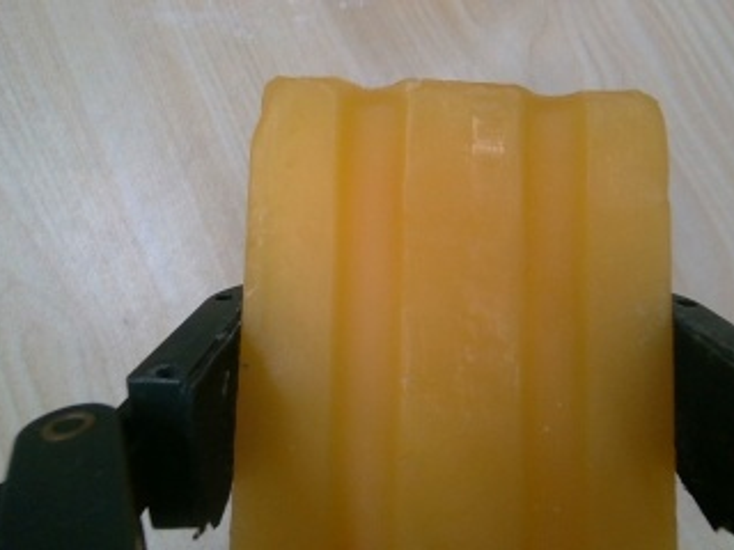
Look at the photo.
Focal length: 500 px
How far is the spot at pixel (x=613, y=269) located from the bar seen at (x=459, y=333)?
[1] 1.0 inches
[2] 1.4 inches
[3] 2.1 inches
1
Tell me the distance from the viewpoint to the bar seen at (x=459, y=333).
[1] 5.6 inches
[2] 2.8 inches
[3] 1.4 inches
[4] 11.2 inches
2
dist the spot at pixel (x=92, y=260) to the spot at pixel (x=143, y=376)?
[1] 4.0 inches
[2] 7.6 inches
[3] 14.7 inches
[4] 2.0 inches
1
